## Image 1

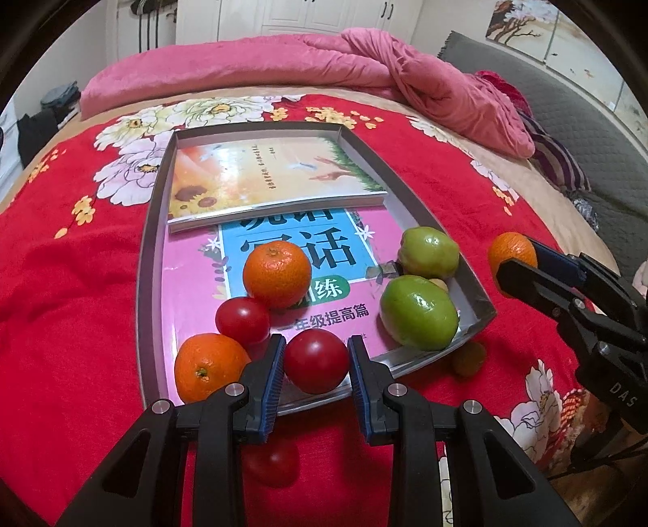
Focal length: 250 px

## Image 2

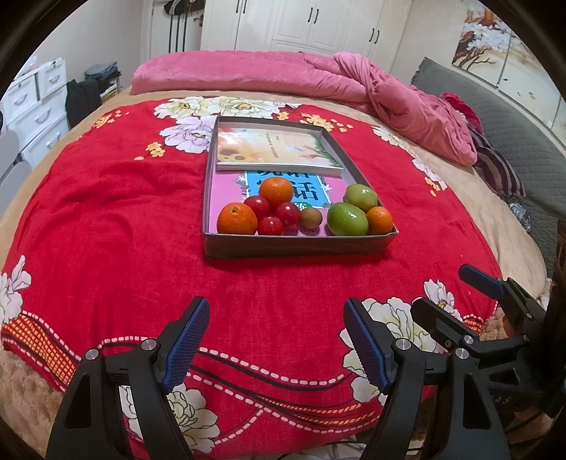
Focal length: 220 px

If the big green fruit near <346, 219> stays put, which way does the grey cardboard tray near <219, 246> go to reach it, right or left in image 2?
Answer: Right.
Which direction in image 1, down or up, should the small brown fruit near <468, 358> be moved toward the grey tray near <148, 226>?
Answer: Up.
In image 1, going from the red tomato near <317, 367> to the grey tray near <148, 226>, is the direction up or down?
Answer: Up.
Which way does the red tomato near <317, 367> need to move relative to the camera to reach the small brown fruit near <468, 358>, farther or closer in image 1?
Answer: Farther.
